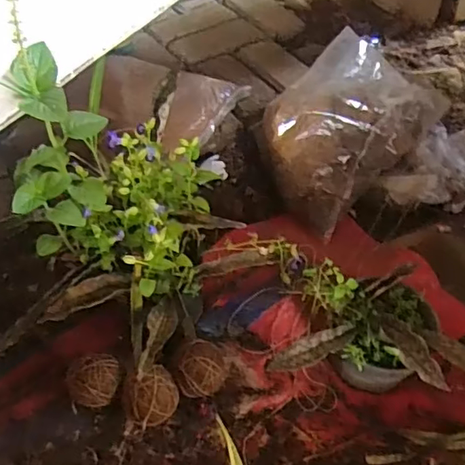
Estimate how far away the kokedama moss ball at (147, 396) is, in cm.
67.9
